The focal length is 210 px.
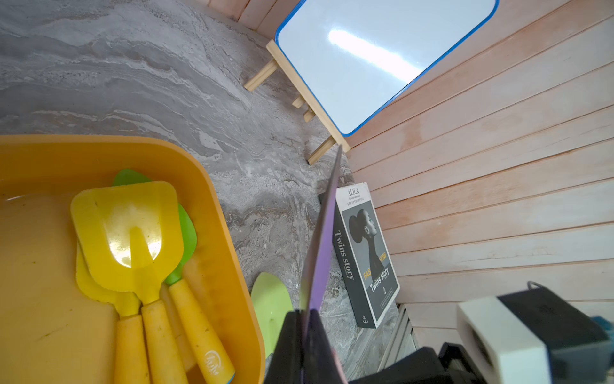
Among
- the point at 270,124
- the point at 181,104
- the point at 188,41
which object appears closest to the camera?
the point at 181,104

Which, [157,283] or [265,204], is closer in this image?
[157,283]

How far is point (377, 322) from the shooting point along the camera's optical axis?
426mm

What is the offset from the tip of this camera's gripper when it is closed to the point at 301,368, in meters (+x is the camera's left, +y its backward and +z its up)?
(0.000, 0.028, 0.000)

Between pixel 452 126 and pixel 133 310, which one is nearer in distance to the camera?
pixel 133 310

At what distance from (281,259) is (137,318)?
7.50 inches

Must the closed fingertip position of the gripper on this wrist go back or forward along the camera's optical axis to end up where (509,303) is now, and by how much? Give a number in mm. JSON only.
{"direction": "forward", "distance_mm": 22}

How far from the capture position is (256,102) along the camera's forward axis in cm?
39.0

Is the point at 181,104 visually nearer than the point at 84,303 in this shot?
No

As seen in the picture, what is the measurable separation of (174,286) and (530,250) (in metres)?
0.683

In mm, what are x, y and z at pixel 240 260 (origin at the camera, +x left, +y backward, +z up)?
(80, -288, -80)

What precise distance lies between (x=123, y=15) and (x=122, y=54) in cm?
5.3

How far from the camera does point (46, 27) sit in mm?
202

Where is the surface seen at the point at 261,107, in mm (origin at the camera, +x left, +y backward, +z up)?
(74, -395, 153)

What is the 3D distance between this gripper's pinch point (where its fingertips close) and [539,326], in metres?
0.116

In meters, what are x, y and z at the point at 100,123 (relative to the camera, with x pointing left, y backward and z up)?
(0.199, -0.213, 0.068)

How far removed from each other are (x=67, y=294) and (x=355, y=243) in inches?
16.02

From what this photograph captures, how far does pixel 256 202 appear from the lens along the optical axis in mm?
331

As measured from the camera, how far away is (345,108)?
0.392m

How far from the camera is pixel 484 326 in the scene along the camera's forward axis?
0.112m

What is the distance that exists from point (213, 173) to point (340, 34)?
0.274 metres

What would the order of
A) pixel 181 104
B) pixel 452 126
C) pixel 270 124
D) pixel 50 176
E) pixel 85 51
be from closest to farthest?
pixel 50 176, pixel 85 51, pixel 181 104, pixel 270 124, pixel 452 126

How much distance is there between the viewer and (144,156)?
19.4 centimetres

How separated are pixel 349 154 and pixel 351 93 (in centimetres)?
28.8

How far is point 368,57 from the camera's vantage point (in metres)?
0.352

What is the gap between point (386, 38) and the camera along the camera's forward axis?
0.340 metres

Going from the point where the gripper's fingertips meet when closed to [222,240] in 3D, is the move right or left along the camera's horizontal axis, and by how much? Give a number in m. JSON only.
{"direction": "left", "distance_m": 0.078}
